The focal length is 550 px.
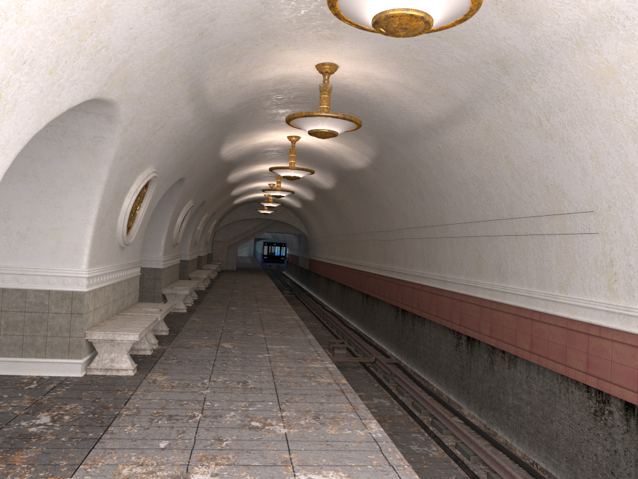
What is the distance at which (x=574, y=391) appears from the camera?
6454 millimetres

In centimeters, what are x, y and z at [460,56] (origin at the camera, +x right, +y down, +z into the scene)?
(151, -196, 592)

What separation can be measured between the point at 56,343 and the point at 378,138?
6362mm

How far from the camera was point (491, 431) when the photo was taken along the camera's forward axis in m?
8.30

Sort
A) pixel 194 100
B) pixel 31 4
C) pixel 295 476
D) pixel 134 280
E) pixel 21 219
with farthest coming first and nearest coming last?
pixel 134 280 > pixel 194 100 > pixel 21 219 > pixel 295 476 > pixel 31 4

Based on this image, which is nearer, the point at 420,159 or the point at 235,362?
the point at 235,362

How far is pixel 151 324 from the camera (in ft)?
24.4

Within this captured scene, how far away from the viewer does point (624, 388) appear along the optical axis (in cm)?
548

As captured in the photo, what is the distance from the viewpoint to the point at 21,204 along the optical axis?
20.4 ft

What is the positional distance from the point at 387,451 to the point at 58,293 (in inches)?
163

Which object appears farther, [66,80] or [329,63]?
[329,63]

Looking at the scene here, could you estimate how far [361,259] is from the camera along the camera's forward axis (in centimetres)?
1789

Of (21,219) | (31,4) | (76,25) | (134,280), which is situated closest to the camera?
(31,4)

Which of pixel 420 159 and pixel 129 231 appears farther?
pixel 420 159

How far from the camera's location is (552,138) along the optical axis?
5.93 meters

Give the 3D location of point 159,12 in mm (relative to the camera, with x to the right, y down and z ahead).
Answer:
(-1240, -1758, 4288)

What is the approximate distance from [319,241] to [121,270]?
19.5 m

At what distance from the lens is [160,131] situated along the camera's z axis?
278 inches

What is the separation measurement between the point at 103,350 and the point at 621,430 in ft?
18.8

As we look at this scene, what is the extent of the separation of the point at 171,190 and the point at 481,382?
23.6ft

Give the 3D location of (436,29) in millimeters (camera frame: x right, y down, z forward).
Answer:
(839, -1502, 3946)

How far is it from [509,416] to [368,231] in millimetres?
8983

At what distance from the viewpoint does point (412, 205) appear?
454 inches
